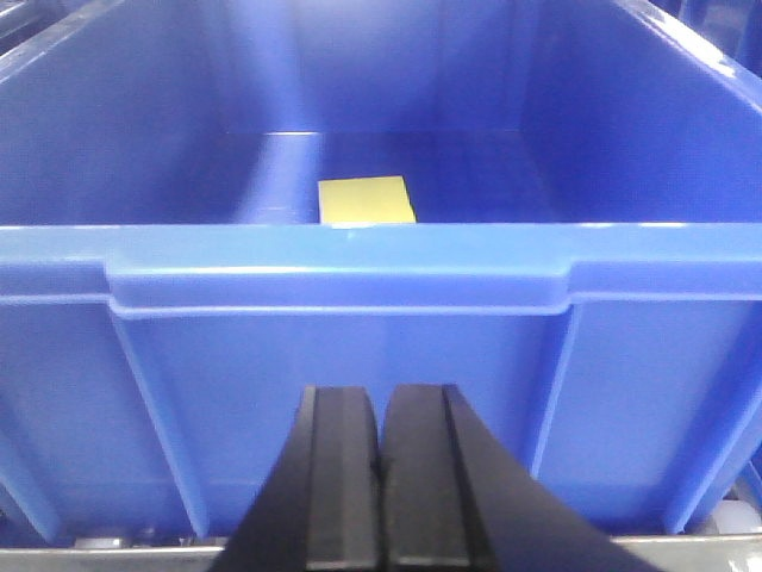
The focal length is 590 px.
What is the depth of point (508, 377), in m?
0.199
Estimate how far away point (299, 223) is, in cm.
47.8
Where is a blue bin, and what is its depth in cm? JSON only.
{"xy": [357, 359], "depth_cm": 18.8}
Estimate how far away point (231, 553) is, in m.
0.069
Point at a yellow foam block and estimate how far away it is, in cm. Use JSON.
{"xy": [366, 200], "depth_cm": 40.1}
